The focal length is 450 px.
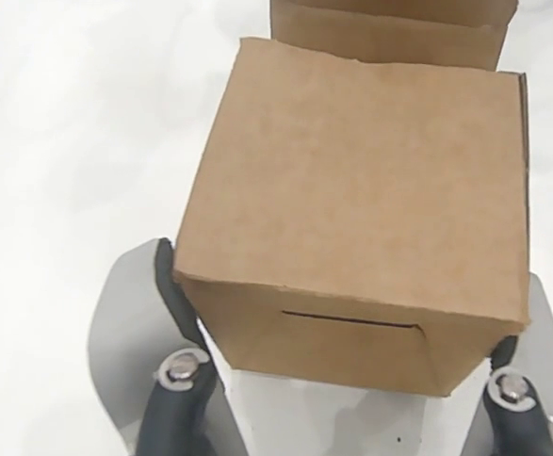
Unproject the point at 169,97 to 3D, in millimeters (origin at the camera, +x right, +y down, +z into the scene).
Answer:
(-55, -67, 254)

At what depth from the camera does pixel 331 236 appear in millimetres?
100

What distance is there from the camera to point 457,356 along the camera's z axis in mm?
110

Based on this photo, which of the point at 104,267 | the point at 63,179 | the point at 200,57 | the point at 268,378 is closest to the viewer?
the point at 268,378

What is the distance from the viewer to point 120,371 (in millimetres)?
95

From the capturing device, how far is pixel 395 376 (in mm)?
137

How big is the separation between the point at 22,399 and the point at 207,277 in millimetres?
129

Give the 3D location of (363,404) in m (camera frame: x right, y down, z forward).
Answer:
(0.031, 0.065, 0.158)

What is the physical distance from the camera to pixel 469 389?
0.503 ft

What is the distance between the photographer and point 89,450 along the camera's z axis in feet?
0.549

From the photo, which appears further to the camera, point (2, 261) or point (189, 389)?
point (2, 261)

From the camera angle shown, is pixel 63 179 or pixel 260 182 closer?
pixel 260 182

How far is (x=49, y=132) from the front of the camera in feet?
0.832

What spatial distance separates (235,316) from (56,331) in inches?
4.50

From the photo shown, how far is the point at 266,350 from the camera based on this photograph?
13.6 cm

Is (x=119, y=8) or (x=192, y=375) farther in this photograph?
(x=119, y=8)

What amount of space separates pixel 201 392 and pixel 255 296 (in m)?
0.025

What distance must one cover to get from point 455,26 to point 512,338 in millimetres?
89

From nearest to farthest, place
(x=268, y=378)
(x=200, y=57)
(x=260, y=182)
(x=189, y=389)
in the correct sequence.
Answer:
(x=189, y=389) < (x=260, y=182) < (x=268, y=378) < (x=200, y=57)

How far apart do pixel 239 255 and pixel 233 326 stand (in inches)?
1.14

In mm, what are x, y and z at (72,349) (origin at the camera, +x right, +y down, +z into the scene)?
(-82, 49, 190)

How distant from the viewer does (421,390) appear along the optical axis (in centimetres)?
14.5

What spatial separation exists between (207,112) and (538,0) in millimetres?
203
